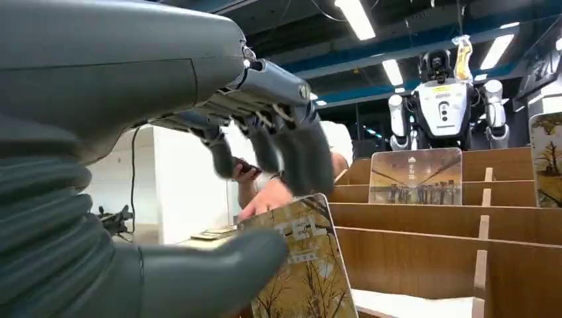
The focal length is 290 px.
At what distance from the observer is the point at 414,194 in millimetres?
157

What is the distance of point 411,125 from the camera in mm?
1994

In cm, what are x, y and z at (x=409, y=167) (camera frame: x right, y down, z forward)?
(7.4, 0.4, 16.5)

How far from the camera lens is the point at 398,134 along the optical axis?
1.940 metres

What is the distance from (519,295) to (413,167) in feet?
0.253

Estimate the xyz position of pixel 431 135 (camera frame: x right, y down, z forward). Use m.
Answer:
(0.998, -0.167, 1.894)

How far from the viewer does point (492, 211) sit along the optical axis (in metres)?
0.123

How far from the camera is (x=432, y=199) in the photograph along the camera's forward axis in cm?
15.2

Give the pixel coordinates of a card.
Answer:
[302, 265]

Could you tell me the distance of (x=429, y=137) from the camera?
1.911m

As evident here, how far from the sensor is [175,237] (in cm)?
54.2

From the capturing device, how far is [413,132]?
201.4 cm
